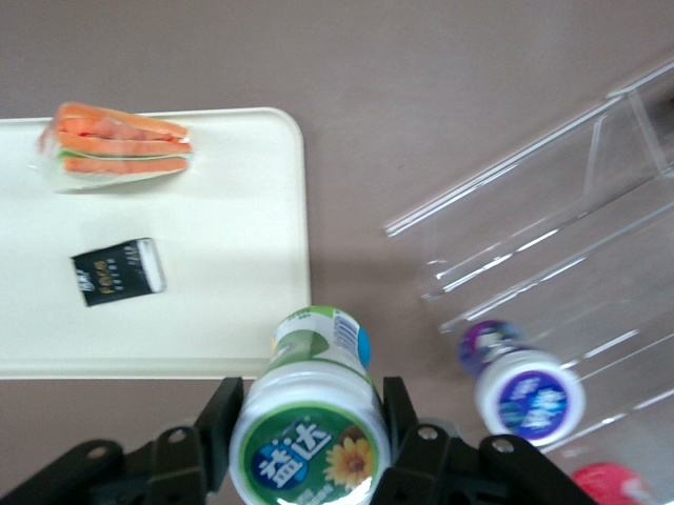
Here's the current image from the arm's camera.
camera-to-gum @ (312, 438) distance (cm):
12.8
camera-to-surface at (602, 484) distance (cm):
24.5
sensor-to-surface at (125, 464) distance (cm):
10.2
